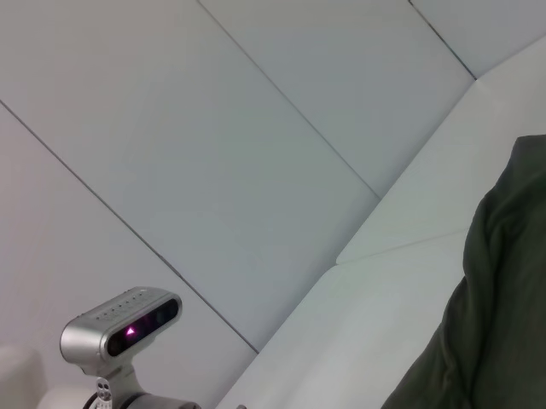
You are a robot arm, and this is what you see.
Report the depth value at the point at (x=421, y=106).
42.9in
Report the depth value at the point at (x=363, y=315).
25.6in
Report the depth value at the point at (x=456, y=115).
42.1in
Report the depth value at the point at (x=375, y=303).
25.6in
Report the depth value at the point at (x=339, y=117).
39.6in
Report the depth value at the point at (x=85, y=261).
30.9in
